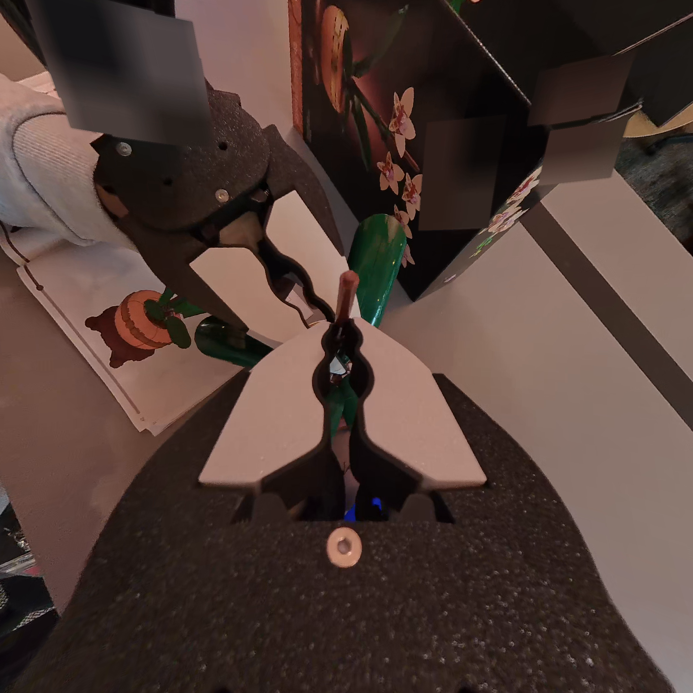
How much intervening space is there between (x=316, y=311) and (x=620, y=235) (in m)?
0.41

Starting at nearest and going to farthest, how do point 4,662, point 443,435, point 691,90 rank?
point 443,435 → point 691,90 → point 4,662

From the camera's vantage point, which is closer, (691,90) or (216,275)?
(216,275)

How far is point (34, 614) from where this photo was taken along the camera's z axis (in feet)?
1.28

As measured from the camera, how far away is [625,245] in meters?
0.38

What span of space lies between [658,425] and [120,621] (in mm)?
468

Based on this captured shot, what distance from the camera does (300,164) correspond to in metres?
0.15

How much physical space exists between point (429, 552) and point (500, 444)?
3.5 centimetres

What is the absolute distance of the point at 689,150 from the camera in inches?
59.59

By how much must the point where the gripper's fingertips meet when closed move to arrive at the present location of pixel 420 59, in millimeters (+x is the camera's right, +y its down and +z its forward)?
(44, -155, 24)

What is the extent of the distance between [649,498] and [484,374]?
0.21 meters

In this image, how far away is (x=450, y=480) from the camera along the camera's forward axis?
64 mm

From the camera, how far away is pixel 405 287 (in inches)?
12.19

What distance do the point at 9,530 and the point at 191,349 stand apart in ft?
0.92

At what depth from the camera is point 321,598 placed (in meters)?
0.04

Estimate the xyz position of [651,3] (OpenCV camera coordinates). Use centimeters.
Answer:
(17.3, -19.5, 16.5)

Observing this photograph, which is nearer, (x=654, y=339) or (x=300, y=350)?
(x=300, y=350)

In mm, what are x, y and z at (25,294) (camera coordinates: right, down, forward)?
(-286, -46, 258)

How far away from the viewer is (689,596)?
0.28 meters

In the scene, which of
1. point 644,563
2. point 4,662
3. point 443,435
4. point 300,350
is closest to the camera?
point 443,435

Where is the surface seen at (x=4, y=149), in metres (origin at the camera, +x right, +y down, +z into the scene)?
(-0.197, -0.113, 0.167)

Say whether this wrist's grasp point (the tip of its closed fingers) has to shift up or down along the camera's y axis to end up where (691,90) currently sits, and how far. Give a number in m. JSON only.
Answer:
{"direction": "up", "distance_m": 0.136}

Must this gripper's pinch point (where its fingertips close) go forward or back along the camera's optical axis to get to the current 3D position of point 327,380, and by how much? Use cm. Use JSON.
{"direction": "back", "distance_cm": 4.1}

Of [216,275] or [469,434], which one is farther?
[216,275]

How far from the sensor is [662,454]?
31.0 centimetres

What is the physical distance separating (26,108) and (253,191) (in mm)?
143

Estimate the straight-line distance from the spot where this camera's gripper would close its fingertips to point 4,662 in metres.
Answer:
0.38
